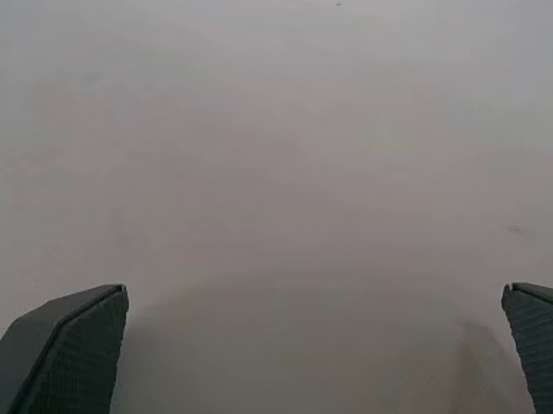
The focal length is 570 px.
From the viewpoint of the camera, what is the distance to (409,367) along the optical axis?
0.337 ft

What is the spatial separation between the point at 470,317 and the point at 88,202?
89 mm

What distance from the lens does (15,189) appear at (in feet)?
0.440

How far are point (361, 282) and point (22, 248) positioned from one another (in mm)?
73

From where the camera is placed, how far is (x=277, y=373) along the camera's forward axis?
0.100 m

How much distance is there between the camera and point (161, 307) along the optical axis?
0.360ft

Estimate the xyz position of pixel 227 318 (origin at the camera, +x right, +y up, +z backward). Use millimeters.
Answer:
(-9, -22, -109)

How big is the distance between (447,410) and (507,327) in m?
0.024

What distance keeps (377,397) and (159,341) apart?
0.041 m

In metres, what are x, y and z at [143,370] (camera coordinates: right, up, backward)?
(-0.024, -0.029, -0.099)

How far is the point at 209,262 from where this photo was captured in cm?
11.9

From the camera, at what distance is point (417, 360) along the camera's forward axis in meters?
0.104

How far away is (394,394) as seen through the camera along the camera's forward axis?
0.098 meters

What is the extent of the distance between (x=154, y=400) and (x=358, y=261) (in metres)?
0.052

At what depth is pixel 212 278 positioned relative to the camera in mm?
116

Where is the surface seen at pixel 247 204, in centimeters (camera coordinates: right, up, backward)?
(-0.7, 0.1, -13.3)

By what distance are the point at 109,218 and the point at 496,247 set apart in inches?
3.48

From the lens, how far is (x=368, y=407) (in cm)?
9.6

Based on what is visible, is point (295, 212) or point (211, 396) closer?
point (211, 396)

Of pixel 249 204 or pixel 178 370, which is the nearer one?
pixel 178 370
